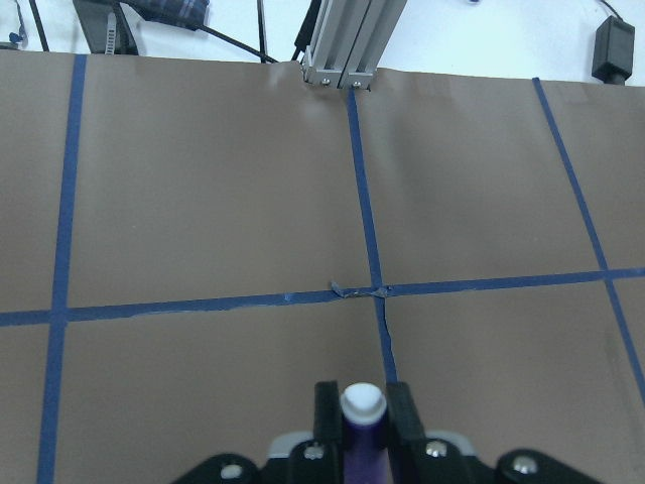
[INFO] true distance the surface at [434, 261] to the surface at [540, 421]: 0.160m.
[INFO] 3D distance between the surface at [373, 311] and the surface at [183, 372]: 0.157m.
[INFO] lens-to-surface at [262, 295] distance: 0.376m.
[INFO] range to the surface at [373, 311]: 0.393m.
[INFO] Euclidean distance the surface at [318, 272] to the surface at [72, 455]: 0.217m.
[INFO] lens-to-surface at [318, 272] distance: 0.394m.
